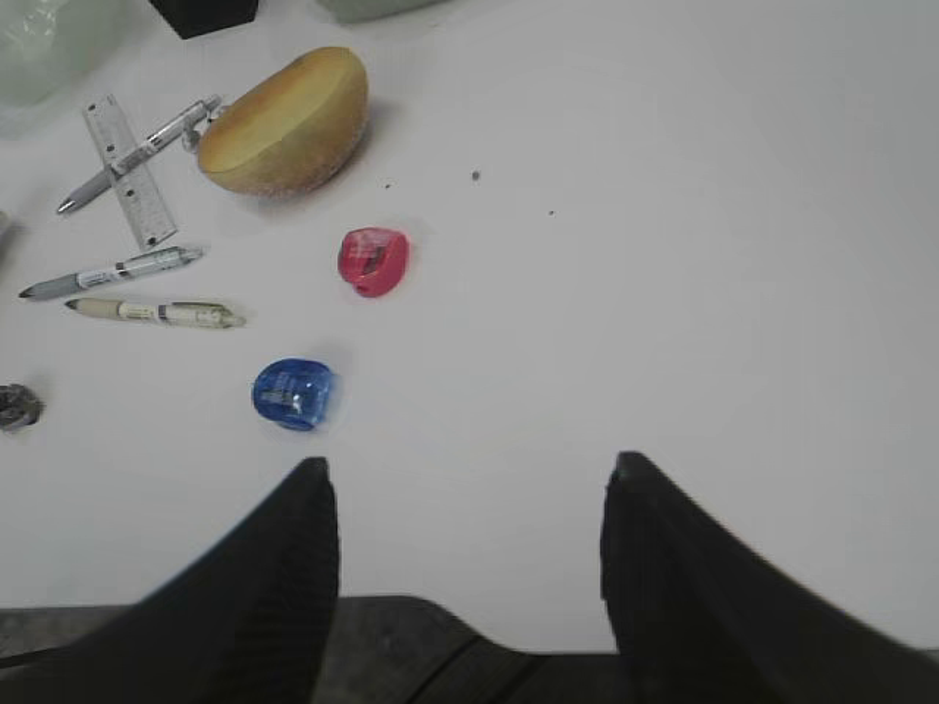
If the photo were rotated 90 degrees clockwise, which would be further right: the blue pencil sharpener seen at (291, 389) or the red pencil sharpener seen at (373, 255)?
The red pencil sharpener
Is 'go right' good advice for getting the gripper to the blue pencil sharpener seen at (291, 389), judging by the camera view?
No
